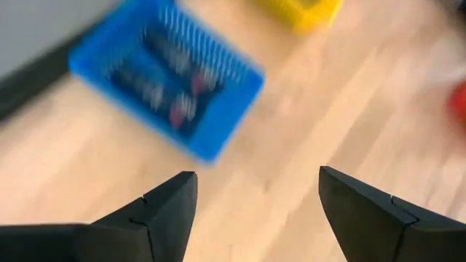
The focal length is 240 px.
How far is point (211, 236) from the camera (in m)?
0.270
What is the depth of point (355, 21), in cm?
39.4
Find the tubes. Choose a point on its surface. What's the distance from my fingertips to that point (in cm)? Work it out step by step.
Where the fingertips would meet: at (256, 174), depth ≈ 11.0 cm
Tubes: at (159, 95), depth ≈ 26.4 cm
Forward = object depth - fingertip depth = 26.4 - 11.0 = 15.4 cm
Right of the fingertips ≈ -9.5 cm
Down from the fingertips ≈ -6.2 cm
Distance = sqrt(forward^2 + right^2 + down^2) = sqrt(15.4^2 + (-9.5)^2 + (-6.2)^2) = 19.1 cm
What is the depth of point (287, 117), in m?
0.324
